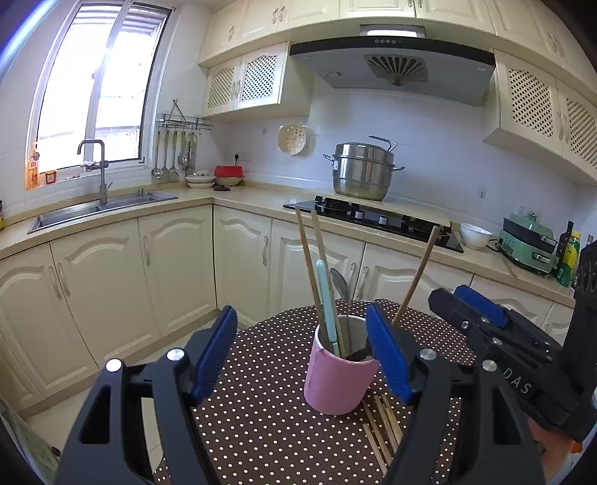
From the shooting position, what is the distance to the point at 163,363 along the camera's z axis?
0.068 m

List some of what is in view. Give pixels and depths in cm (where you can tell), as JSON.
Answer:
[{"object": "dotted tablecloth", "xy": [261, 410], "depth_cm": 24.9}, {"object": "steel pot", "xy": [362, 172], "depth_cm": 91.7}, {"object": "pink cup", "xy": [338, 373], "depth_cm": 21.6}, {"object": "stove", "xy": [373, 220], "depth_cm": 90.5}, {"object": "sink", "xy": [101, 209]}]

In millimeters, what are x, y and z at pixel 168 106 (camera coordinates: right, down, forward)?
(-936, -1011, 1190)

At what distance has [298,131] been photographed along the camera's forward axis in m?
1.345

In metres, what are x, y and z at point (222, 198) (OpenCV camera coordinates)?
(-0.406, -0.264, 1.137)

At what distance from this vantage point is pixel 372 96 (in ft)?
3.613

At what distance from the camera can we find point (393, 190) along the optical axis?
1.218 meters

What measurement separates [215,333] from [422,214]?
3.380 feet

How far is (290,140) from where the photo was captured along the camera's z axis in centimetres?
141.9

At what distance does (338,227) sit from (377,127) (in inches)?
30.48

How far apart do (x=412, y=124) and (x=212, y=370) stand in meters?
1.401

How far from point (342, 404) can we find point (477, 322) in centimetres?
21.2

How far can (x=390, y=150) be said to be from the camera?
1154mm

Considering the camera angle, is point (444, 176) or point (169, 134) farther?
point (169, 134)

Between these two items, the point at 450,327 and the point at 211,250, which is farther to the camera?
the point at 211,250

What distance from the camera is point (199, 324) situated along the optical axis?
4.423ft

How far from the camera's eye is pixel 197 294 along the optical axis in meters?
1.289

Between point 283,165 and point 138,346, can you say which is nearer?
point 138,346
